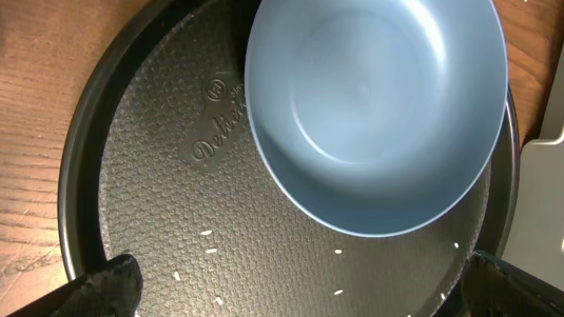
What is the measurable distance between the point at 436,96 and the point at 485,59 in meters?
0.045

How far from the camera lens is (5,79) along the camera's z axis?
0.635 ft

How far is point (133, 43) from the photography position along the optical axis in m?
0.195

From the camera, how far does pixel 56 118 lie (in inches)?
8.01

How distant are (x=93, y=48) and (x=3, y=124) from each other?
6.3 centimetres

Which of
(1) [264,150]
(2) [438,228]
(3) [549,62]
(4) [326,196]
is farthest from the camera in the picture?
(3) [549,62]

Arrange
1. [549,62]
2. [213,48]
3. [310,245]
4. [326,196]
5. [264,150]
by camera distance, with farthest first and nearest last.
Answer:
1. [549,62]
2. [310,245]
3. [326,196]
4. [213,48]
5. [264,150]

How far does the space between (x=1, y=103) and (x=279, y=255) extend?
0.635ft

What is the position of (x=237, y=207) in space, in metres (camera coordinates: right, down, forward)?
(-0.030, 0.034, 0.242)

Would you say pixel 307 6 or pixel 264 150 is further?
pixel 307 6

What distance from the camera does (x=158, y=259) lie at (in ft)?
0.753

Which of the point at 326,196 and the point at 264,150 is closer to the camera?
the point at 264,150

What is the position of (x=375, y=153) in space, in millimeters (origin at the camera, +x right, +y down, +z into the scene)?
(75, -4, 270)

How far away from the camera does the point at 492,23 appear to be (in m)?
0.232

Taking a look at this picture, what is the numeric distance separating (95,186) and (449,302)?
313 millimetres

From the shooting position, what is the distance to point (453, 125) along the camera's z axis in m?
0.268

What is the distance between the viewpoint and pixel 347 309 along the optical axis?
11.15 inches

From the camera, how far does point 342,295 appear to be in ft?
0.919

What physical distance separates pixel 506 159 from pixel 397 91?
0.135 meters

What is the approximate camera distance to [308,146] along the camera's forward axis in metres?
0.251

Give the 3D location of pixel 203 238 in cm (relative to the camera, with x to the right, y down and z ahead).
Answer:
(-5.2, 5.4, 23.7)

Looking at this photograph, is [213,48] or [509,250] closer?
[213,48]
